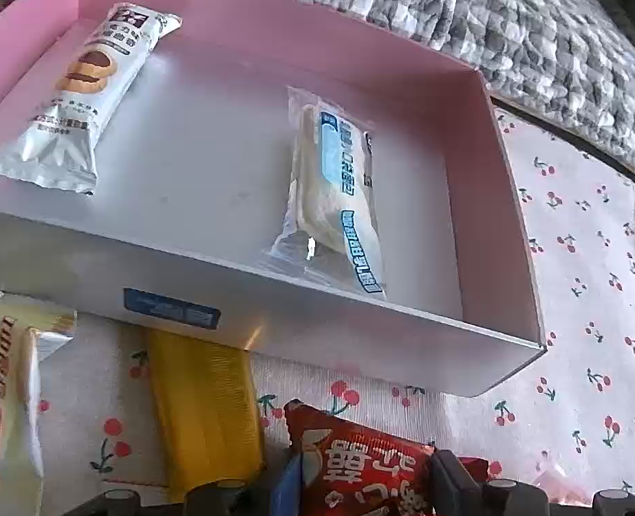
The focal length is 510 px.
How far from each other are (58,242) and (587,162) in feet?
1.155

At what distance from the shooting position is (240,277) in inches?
5.72

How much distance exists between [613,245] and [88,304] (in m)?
0.323

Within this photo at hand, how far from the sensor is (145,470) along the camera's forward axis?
153 millimetres

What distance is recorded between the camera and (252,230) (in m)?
0.219

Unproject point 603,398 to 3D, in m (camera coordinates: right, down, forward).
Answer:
(0.154, 0.071, 0.237)

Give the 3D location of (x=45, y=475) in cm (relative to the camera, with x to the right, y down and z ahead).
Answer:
(-9.2, 6.7, 14.1)

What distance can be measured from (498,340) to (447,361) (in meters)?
0.021

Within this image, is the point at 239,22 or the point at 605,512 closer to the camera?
the point at 605,512

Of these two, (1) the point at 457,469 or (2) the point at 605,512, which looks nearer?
(2) the point at 605,512

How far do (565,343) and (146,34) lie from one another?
27.4 centimetres

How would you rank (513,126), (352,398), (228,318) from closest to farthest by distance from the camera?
(228,318) → (352,398) → (513,126)

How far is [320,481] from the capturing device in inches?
5.10

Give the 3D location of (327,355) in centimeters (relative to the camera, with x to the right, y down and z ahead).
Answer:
(0.3, 3.3, 17.5)

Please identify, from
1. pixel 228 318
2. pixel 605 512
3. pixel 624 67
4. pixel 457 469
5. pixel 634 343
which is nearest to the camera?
pixel 605 512

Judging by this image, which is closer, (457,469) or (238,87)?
(457,469)

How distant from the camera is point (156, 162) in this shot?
0.225m

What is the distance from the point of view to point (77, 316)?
17.4 cm

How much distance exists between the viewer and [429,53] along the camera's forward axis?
28.4 centimetres

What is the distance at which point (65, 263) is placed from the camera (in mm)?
144

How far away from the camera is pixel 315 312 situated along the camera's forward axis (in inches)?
6.16

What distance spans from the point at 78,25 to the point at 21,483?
25.8 centimetres

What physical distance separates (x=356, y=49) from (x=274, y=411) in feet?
0.698
